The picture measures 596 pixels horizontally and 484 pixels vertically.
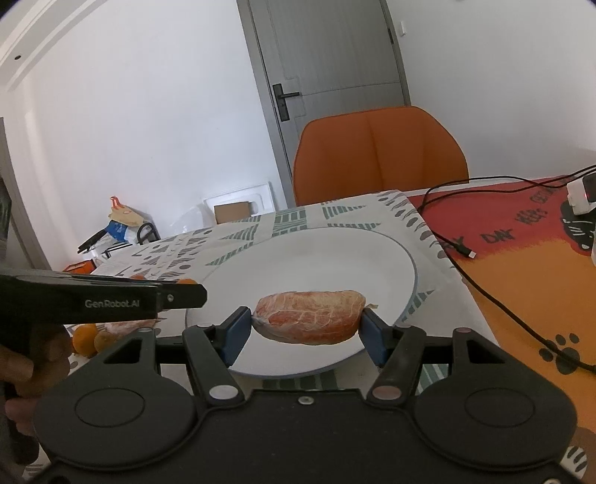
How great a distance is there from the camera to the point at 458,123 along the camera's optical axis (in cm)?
101.7

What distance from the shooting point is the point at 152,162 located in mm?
1661

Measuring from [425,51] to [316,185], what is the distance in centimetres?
103.8

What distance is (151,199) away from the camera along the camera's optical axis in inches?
69.94

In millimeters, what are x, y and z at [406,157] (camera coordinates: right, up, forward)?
(279, 250, 715)

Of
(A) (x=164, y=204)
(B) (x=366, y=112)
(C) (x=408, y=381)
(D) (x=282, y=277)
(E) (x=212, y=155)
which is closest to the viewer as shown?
(C) (x=408, y=381)

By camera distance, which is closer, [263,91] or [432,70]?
[432,70]

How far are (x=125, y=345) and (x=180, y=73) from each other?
1.902 m

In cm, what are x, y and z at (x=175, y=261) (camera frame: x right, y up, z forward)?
(-21.9, -2.5, 43.1)

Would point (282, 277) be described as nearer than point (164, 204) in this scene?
Yes

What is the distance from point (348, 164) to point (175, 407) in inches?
29.12

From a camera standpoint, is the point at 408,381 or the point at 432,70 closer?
the point at 408,381

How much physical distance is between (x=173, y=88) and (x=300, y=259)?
5.750 feet

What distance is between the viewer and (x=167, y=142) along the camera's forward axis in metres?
1.605

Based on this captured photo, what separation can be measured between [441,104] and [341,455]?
4.743 ft

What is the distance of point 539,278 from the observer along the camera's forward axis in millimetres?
213

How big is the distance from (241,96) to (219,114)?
0.562 feet

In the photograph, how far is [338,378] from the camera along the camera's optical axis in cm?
18.6

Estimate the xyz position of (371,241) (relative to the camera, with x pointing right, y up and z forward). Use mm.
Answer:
(68, 6, 283)

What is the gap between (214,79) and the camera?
142.7cm

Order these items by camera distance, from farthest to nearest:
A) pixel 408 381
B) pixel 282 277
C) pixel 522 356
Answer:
pixel 282 277, pixel 522 356, pixel 408 381

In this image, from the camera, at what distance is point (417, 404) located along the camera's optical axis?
0.050 m

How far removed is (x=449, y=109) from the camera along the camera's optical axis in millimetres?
1048
